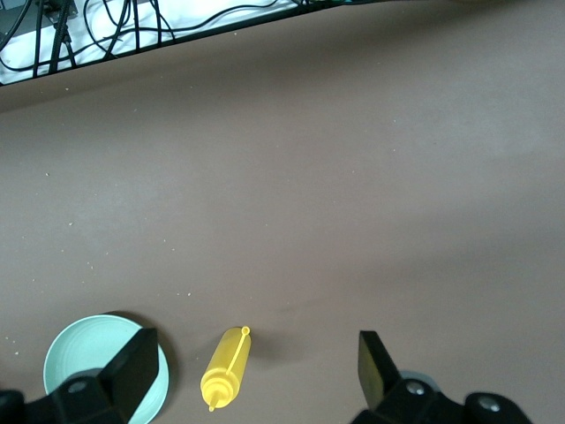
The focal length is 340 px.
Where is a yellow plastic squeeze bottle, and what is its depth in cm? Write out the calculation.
Pixel: (221, 383)
Opposite edges: (209, 363), (242, 372)
Apparent size = sqrt((242 - 209)^2 + (372 - 363)^2) = 34 px
True size ≈ 4.4 cm
Depth = focal length * true size / apparent size = 340 * 4.4 / 34 = 44.0 cm
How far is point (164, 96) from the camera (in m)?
0.54
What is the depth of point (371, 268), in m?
0.55
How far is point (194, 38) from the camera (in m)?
0.54
